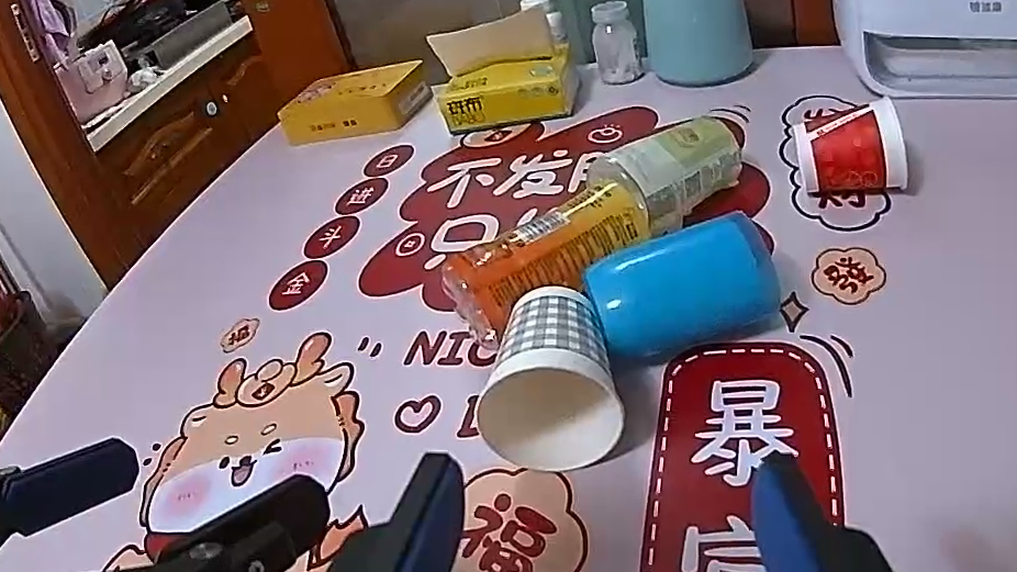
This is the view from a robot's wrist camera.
<question>From the image, estimate how long the blue cup at (688, 287) really is.
a) 10.0 cm b) 19.4 cm</question>
<answer>a</answer>
<question>Looking at the picture, what's the actual width of the blue cup at (688, 287)?
a) 3.7 cm b) 6.3 cm</question>
<answer>b</answer>
<question>What is the depth value of the red paper cup at (852, 148)?
a) 12.5 cm b) 23.7 cm c) 44.9 cm</question>
<answer>c</answer>
